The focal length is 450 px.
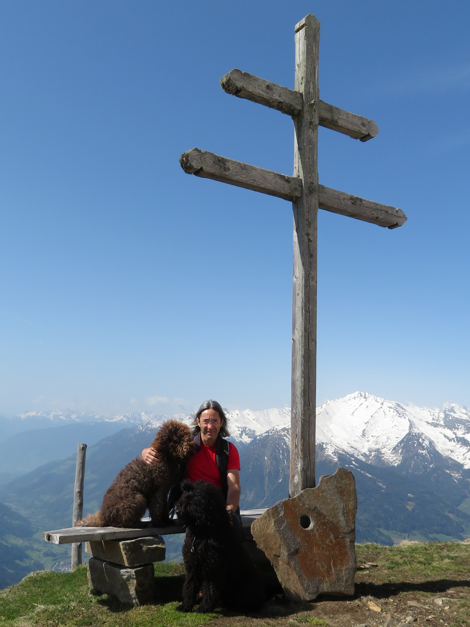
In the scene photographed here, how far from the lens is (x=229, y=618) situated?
15.1 feet

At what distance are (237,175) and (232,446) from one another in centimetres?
354

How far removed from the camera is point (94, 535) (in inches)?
203

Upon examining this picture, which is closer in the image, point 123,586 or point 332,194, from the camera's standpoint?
point 123,586

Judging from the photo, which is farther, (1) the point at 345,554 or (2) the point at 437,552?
(2) the point at 437,552

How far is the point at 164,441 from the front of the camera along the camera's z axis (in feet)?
18.1

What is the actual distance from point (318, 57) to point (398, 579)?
746 cm

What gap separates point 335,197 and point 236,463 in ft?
13.0

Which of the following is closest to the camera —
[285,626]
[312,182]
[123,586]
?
[285,626]

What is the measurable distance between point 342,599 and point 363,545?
3.70m

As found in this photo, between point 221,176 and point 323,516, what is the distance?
4.37 metres

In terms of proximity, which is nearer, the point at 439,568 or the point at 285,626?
the point at 285,626

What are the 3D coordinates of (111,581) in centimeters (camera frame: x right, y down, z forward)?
(-154, 334, 562)

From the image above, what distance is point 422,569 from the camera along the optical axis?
6773 mm

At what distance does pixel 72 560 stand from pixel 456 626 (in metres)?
9.14

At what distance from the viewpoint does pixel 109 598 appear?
18.4ft

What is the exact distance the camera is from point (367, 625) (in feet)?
14.8

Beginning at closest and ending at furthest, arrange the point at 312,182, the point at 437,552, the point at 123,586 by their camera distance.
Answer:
the point at 123,586
the point at 312,182
the point at 437,552

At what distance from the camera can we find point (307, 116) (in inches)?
250

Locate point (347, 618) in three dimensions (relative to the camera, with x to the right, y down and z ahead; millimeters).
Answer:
(1186, 3207, 4750)

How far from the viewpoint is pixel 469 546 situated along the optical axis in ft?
27.9

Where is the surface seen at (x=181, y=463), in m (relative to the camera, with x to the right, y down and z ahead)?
(-0.68, 1.88, 5.67)

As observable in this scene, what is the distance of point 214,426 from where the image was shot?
5.80 m
